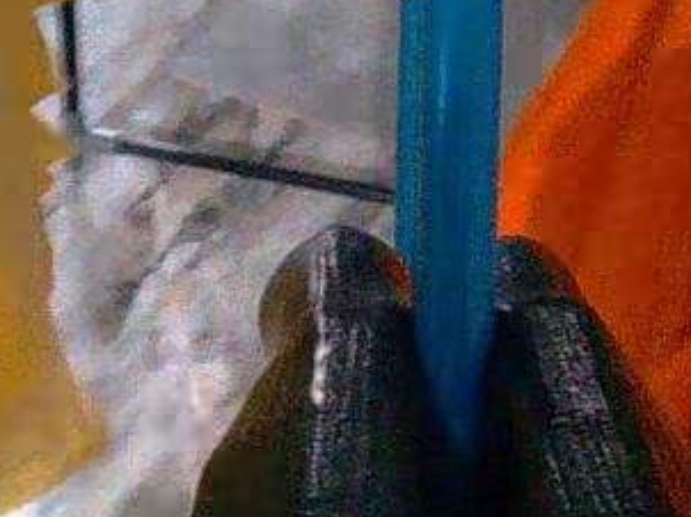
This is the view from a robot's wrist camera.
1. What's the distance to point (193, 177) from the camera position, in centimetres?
93.1 cm
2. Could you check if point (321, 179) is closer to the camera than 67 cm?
nope
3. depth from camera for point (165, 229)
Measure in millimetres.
902 mm
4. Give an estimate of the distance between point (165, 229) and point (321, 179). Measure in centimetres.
16.7 cm
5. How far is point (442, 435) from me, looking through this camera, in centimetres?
7.0 cm
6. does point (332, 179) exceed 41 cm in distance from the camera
yep
